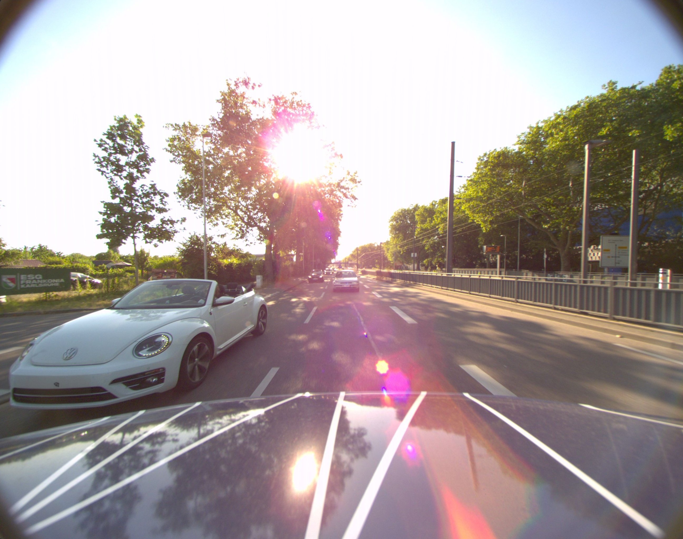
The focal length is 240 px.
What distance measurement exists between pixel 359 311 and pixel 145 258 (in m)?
38.7

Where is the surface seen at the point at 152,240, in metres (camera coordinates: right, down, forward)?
(-9.18, -1.55, 11.54)

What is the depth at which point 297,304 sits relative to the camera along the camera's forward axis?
1134cm

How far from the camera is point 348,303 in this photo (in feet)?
36.5

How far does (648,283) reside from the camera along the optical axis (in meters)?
14.5

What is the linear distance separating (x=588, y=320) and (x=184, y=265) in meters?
25.5

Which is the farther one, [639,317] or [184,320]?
[639,317]

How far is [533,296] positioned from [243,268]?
90.5 feet

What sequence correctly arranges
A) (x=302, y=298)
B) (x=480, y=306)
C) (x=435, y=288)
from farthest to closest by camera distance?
(x=435, y=288), (x=302, y=298), (x=480, y=306)

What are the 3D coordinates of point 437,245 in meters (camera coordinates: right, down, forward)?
(27.28, -7.69, 69.22)

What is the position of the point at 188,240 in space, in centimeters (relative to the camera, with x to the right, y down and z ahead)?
(-1266, -258, 1969)

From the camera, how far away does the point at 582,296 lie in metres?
6.34

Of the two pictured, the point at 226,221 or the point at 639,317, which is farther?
the point at 226,221

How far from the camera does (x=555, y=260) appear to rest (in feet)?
147

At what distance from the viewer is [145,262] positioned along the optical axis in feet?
114

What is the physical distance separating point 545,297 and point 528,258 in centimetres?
5013

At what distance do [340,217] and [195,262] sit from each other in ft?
117

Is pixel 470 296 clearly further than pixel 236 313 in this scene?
Yes

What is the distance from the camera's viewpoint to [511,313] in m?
7.91

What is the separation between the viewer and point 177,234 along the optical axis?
1229cm

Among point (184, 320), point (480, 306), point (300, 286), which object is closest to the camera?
point (184, 320)

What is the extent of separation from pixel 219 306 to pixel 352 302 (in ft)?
24.2

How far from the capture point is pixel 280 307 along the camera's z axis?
10.6 meters
